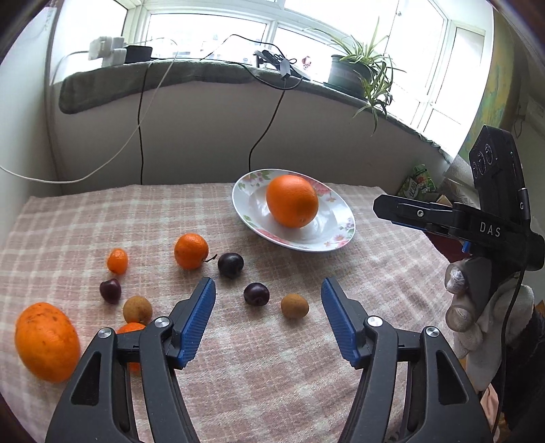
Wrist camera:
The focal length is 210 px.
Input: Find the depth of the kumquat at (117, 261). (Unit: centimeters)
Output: 17.2 centimeters, roughly.
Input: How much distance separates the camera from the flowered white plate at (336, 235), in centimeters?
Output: Its depth is about 27.2 centimeters.
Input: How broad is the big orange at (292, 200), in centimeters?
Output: 6.5 centimeters, roughly.
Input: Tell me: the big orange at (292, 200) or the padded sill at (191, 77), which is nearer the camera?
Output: I'd say the big orange.
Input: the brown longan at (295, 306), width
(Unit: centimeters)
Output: That'd be about 2.8 centimeters.
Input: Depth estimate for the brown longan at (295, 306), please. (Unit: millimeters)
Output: Depth: 185 millimeters.
